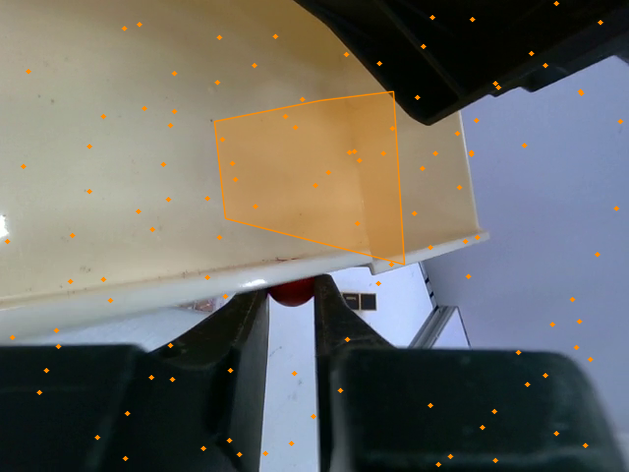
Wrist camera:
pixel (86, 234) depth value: 12.3cm.
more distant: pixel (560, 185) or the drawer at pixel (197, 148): Pixel (560, 185).
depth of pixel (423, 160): 21.4cm.
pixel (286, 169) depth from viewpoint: 19.6cm.
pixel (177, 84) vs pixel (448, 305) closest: Pixel (177, 84).
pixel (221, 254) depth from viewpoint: 16.0cm.
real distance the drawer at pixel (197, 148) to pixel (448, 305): 68.4cm.
